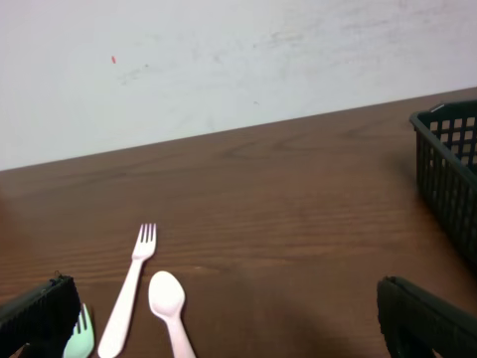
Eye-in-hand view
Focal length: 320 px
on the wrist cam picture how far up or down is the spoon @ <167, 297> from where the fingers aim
The up/down move of the end effector in its own frame that lines it up with the spoon @ <167, 297> is 0.159 meters down.
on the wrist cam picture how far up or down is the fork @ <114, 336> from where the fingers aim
The up/down move of the end effector in its own frame that lines it up with the fork @ <114, 336> is 0.172 meters down.
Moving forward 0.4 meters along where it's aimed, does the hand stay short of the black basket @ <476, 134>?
No.
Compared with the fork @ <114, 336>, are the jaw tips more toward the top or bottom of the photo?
The jaw tips are nearer the top of the photo than the fork @ <114, 336>.
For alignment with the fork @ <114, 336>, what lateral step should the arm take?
With respect to the gripper tips, the lateral displacement of the fork @ <114, 336> is 0.094 meters to the left.
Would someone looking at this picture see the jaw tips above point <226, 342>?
Yes.
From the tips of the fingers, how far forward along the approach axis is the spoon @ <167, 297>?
Along the tool axis, the spoon @ <167, 297> sits beyond the tool tip by 0.150 meters.
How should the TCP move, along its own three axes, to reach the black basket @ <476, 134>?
In the end effector's own frame, reaching the black basket @ <476, 134> takes a move of 0.271 meters to the right, 0.035 meters down and 0.259 meters forward.
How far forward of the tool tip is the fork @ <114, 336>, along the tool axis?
Projected onto the approach axis, the distance from the fingertips to the fork @ <114, 336> comes to 0.119 meters.
